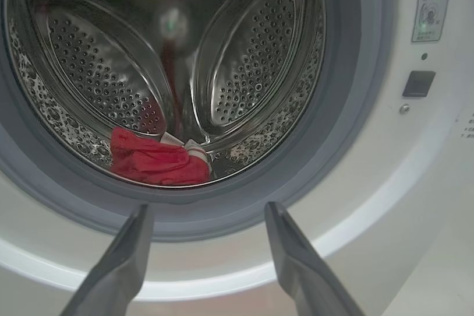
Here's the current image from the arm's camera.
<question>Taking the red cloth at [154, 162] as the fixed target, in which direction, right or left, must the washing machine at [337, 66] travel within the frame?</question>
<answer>Left.</answer>
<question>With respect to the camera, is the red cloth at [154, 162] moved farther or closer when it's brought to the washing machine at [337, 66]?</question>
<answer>Closer.</answer>
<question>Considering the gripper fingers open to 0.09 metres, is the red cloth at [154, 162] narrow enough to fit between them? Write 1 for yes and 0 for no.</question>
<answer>1</answer>
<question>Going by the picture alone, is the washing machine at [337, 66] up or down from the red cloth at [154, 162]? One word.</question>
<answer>Up.</answer>
